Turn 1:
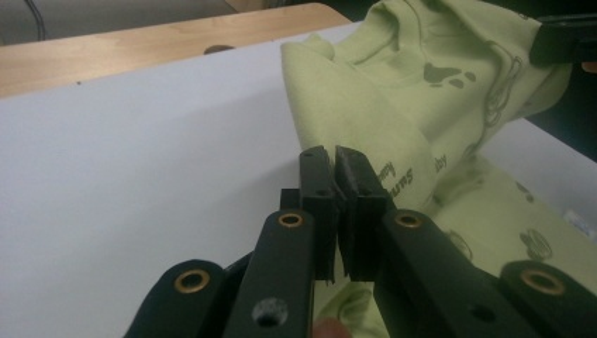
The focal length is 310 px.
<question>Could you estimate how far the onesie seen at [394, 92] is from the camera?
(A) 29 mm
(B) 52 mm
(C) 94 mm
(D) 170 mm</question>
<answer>(D) 170 mm</answer>
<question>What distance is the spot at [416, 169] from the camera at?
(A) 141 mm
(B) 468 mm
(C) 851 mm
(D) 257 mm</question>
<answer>(A) 141 mm</answer>
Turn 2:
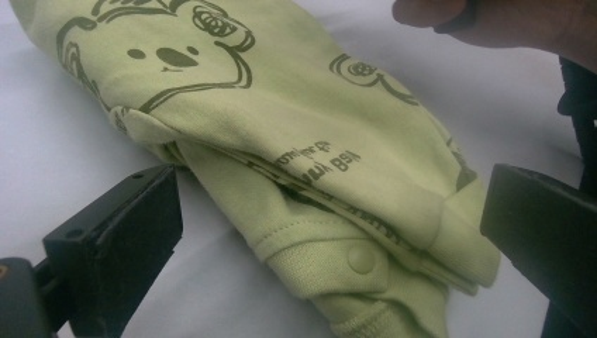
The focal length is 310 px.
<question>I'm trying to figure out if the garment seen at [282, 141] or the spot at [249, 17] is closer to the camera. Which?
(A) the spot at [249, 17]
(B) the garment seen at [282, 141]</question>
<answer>(B) the garment seen at [282, 141]</answer>
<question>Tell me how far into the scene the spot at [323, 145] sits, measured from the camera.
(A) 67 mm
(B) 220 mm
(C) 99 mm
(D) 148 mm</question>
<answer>(C) 99 mm</answer>
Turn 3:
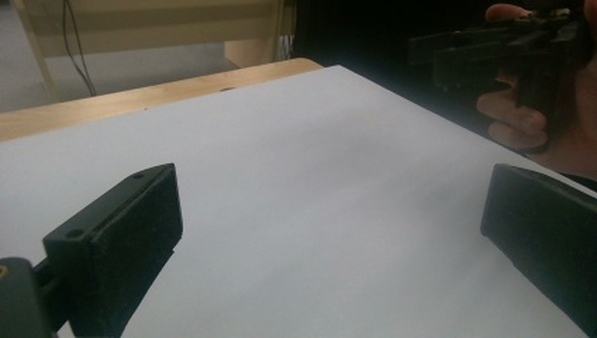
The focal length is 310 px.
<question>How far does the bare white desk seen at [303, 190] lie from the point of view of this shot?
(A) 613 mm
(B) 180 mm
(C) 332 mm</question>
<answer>(C) 332 mm</answer>
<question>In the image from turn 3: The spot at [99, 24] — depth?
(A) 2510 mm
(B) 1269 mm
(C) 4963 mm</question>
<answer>(B) 1269 mm</answer>
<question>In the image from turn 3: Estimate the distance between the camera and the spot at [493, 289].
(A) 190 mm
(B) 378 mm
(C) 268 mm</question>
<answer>(C) 268 mm</answer>
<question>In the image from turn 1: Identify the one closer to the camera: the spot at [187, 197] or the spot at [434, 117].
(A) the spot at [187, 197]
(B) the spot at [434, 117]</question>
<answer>(B) the spot at [434, 117]</answer>
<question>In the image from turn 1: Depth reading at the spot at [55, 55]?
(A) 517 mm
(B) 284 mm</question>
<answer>(B) 284 mm</answer>
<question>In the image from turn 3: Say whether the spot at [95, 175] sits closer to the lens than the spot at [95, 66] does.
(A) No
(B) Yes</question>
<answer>(B) Yes</answer>
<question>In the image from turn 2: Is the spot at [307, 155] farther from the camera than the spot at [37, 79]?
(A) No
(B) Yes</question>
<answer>(A) No</answer>
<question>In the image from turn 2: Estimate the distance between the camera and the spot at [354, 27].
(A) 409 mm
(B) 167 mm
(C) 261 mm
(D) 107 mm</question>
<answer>(C) 261 mm</answer>
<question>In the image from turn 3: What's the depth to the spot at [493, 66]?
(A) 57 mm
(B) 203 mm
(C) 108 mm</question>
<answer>(B) 203 mm</answer>
